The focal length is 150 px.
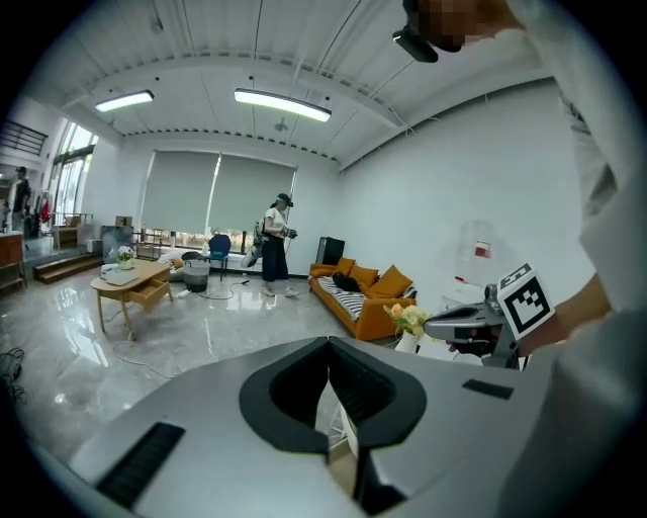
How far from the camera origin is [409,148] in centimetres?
162.6

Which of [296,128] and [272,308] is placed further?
[296,128]

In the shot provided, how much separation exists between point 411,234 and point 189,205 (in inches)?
159.13

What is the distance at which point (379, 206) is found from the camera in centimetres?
216.0

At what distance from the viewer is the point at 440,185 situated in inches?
50.52

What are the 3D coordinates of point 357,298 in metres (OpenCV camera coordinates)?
(0.349, 0.437, 1.720)

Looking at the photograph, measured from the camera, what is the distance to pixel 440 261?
1282 millimetres

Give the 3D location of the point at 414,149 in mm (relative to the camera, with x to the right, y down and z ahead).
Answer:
(1129, -1443, 1549)

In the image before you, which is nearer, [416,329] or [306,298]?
[416,329]

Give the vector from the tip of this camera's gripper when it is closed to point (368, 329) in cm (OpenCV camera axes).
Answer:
(36.0, 55.6, 116.6)

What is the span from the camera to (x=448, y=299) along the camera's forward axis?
914mm

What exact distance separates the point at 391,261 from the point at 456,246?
0.822m

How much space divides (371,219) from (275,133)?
2.441m

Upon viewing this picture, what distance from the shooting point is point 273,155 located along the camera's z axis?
2.824m

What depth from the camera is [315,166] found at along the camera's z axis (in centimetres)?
321.7

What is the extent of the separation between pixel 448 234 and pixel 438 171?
2.354 ft

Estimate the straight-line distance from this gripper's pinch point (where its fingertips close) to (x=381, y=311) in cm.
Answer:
132.3

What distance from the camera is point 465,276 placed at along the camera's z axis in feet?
2.868

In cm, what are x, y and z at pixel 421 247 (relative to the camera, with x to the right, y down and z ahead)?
(101.2, -14.9, 149.8)

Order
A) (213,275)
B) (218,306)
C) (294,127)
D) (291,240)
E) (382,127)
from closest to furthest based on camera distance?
1. (218,306)
2. (382,127)
3. (294,127)
4. (213,275)
5. (291,240)

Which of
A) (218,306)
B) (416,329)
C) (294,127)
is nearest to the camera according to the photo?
(416,329)

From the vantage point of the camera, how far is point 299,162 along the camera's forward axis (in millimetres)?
3063

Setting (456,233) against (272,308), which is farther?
(272,308)

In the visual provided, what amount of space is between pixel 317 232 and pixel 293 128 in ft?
7.140

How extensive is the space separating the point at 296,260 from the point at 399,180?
2.597m

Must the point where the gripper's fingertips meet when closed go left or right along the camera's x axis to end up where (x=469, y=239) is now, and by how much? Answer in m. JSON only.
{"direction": "right", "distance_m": 0.992}

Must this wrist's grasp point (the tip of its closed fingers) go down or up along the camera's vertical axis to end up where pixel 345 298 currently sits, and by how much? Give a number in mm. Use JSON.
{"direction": "down", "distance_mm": 372}
